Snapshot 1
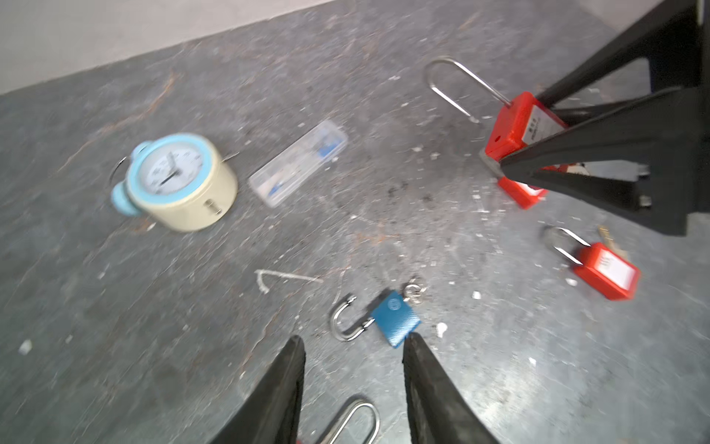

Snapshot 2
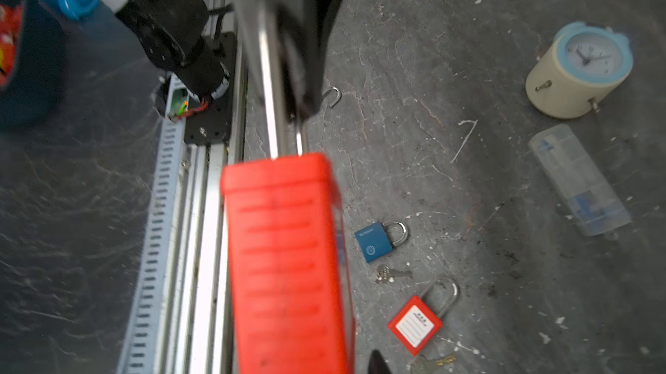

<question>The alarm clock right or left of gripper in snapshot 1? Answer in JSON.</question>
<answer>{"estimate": "left"}</answer>
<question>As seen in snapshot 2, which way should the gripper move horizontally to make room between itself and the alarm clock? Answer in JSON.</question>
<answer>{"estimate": "left"}</answer>
